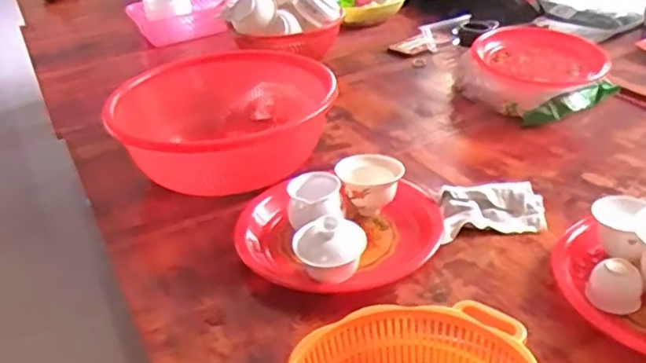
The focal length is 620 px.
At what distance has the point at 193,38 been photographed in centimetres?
160.9

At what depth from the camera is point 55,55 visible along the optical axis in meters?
1.568

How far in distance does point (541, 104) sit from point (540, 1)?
55.4cm

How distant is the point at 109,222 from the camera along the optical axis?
86.2cm

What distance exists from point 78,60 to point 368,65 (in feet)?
2.404

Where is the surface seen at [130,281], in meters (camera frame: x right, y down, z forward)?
(-0.237, 0.123, 0.758)

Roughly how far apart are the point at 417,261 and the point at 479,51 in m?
0.559

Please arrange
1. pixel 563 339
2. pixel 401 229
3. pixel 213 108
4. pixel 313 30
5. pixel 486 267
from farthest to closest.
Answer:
pixel 313 30 → pixel 213 108 → pixel 401 229 → pixel 486 267 → pixel 563 339

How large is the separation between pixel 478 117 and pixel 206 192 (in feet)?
1.642

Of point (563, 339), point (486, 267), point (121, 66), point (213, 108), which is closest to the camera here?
point (563, 339)

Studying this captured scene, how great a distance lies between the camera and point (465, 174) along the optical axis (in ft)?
3.032

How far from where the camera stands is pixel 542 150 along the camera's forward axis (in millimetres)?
973

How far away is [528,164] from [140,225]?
1.908 ft

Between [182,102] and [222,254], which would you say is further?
[182,102]

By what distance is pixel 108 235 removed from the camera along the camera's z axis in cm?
85.3

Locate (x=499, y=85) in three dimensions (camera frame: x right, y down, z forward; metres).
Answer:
(0.313, -0.171, 1.091)

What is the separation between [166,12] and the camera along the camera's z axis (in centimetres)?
166.1

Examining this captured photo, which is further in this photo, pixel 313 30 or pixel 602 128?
pixel 313 30

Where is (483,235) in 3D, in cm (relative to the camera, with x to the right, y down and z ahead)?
(20.4, 6.8, 78.0)

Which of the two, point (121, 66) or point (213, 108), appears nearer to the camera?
point (213, 108)

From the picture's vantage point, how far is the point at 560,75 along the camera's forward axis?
3.576ft

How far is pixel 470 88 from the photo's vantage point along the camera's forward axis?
1.132 metres

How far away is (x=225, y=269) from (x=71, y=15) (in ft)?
5.382
